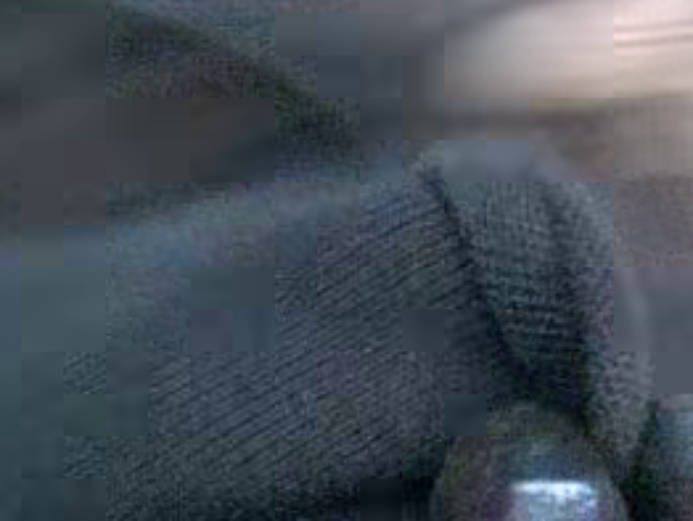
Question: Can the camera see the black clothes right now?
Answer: yep

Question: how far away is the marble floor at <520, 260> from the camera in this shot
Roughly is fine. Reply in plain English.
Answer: This photo doesn't show any marble floor.

